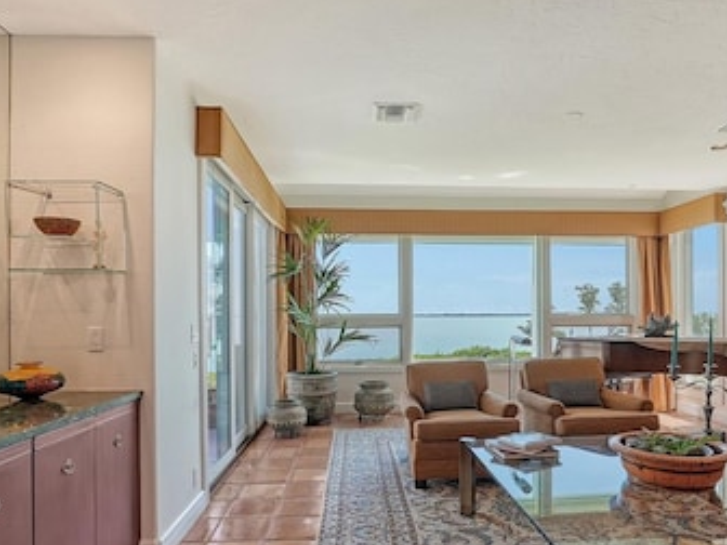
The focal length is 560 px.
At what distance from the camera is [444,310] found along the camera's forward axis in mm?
6747

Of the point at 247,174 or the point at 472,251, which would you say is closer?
the point at 247,174

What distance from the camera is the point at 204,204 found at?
3.41 metres

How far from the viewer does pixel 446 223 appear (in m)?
6.51

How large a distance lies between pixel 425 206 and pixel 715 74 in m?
3.76

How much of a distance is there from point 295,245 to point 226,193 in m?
2.18

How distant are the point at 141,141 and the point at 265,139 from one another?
165 centimetres

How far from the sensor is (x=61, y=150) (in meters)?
2.68

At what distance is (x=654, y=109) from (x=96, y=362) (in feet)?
11.7

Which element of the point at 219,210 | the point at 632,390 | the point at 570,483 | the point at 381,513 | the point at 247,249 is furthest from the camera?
the point at 632,390

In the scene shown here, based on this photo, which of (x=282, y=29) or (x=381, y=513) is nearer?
(x=282, y=29)

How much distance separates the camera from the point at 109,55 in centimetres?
272

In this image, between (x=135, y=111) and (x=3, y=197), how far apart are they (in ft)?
2.32

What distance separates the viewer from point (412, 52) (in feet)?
9.35

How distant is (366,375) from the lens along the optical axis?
654 cm

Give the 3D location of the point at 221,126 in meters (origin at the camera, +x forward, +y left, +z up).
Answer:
(3.39, 0.82, 0.84)

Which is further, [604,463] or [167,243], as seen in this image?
[167,243]

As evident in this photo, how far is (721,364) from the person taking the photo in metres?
4.35

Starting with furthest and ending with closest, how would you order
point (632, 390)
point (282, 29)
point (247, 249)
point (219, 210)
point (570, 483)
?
point (632, 390), point (247, 249), point (219, 210), point (282, 29), point (570, 483)

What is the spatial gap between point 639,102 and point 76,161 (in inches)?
126

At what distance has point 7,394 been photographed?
2.29 m

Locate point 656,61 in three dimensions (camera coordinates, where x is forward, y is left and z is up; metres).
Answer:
(2.91, -1.53, 1.09)

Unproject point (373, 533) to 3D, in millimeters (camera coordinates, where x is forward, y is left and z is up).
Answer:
(2849, -55, -1382)
